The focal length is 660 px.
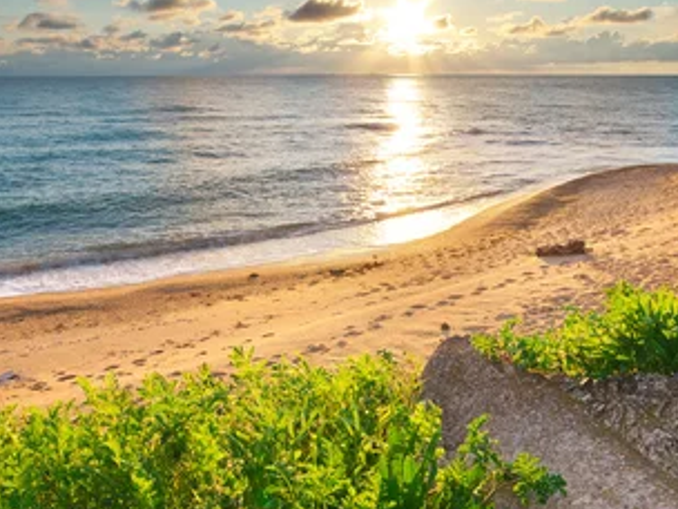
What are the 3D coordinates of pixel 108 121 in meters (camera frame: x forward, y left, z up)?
(74.40, 25.35, 14.40)

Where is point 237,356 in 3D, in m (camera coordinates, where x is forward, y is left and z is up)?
(3.79, 0.58, -0.59)

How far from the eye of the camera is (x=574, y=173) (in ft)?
115

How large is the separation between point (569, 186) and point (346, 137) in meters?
31.1

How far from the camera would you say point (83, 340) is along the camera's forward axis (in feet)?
42.1

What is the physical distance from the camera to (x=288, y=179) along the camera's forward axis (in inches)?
1354

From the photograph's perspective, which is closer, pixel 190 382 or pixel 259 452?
pixel 259 452

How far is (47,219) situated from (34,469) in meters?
25.0

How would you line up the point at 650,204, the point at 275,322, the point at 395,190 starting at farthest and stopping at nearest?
1. the point at 395,190
2. the point at 650,204
3. the point at 275,322

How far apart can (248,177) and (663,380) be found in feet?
105

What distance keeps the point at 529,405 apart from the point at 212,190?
28.2m

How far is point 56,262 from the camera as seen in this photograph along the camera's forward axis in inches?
798

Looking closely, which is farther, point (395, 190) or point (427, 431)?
point (395, 190)

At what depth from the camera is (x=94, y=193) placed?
30.4 meters

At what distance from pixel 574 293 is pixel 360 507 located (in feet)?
37.8

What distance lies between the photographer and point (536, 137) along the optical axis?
55.0 meters

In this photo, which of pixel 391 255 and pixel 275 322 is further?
pixel 391 255

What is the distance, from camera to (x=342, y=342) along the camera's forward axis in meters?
10.3

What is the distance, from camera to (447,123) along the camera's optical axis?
70171 millimetres

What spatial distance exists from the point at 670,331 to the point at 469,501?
6.77 feet

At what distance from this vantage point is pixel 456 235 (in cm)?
2178

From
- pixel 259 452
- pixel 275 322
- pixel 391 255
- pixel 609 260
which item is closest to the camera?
pixel 259 452

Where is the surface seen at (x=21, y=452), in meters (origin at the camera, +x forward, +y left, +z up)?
(2.77, 1.35, -0.84)
